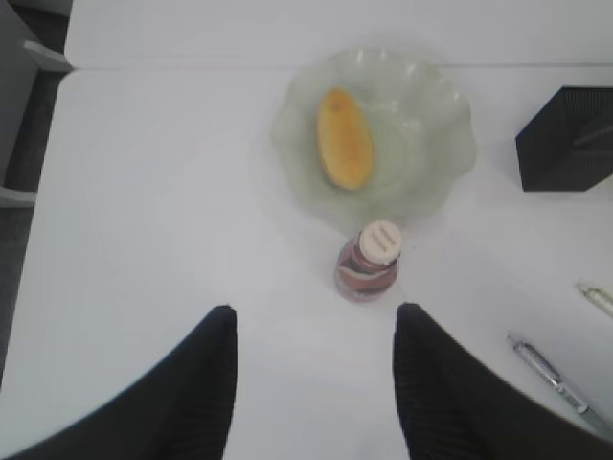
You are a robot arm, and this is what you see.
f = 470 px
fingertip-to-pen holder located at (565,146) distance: 42.1 cm
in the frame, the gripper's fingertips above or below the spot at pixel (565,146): below
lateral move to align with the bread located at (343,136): right by 3.3 cm
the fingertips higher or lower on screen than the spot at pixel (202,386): higher
